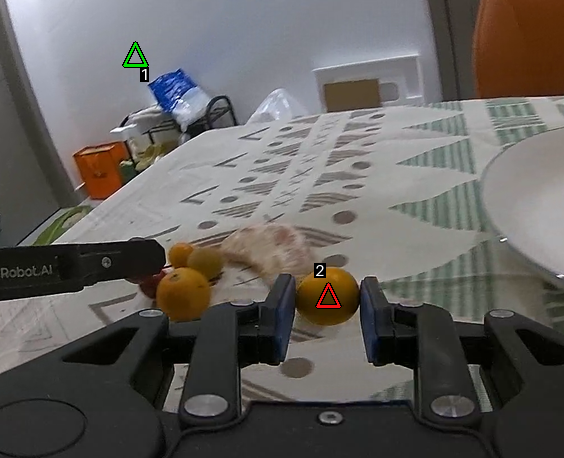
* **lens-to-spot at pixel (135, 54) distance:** 2.08 meters.
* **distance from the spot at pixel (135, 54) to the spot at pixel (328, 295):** 2.33 meters.
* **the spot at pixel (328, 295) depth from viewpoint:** 0.13 meters.
